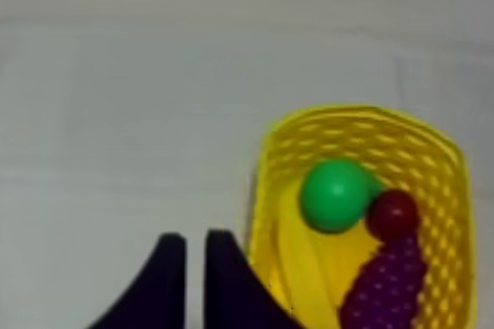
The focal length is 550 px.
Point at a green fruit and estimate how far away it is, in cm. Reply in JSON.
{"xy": [337, 194], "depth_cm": 44.6}
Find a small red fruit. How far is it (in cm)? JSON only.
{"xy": [393, 215], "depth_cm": 45.0}
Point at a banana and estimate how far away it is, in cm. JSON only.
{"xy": [308, 273], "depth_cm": 44.5}
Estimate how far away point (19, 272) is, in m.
0.454
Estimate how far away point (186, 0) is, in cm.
58.9
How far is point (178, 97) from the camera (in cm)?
55.5
